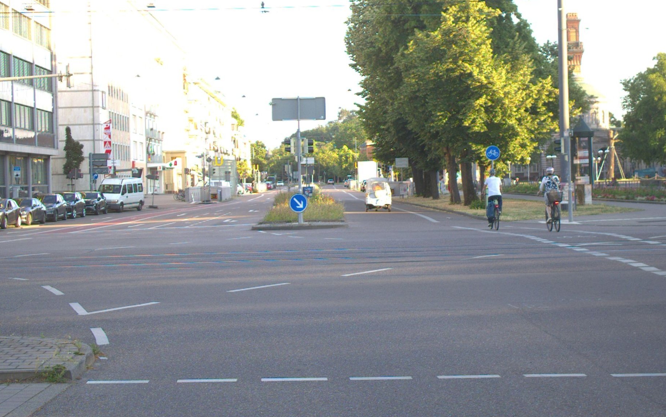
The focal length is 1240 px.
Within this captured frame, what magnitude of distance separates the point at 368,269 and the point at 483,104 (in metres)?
37.4

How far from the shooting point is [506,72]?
56.5 meters

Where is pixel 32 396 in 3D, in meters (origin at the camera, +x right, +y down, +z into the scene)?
(-2.25, 1.40, 9.32)

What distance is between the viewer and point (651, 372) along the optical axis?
10.4 meters

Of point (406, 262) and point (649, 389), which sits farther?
point (406, 262)

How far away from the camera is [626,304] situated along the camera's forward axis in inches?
614

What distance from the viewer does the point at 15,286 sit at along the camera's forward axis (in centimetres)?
1907

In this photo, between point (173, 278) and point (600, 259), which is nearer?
point (173, 278)

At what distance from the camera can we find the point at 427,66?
62.0 meters

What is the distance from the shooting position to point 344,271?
20.7 meters

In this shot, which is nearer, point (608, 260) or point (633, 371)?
point (633, 371)

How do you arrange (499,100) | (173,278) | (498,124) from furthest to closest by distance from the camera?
1. (498,124)
2. (499,100)
3. (173,278)

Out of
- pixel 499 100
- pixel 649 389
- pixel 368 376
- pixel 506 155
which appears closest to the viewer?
pixel 649 389

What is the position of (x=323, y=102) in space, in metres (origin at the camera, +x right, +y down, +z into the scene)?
(-0.33, -3.90, 46.20)

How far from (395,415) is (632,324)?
226 inches

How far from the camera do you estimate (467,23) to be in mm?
59708

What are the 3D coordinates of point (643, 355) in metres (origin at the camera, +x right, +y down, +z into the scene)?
(2.83, 1.33, 11.36)

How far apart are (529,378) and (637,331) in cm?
342

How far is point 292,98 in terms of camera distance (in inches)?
1815

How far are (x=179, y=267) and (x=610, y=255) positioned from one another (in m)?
7.93

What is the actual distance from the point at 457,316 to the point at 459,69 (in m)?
46.1

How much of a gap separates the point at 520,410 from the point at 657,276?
10.8 m

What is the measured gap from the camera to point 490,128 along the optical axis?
190 ft
